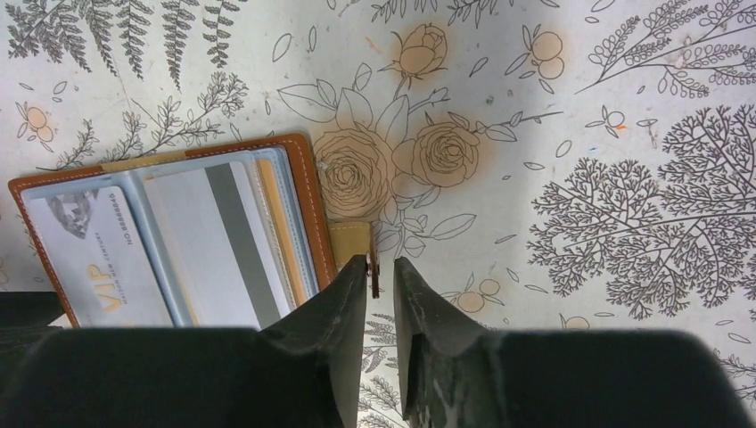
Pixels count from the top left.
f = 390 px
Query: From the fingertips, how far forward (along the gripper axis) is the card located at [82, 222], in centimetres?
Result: 3.2cm
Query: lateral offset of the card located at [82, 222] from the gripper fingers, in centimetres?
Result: 14.0cm left
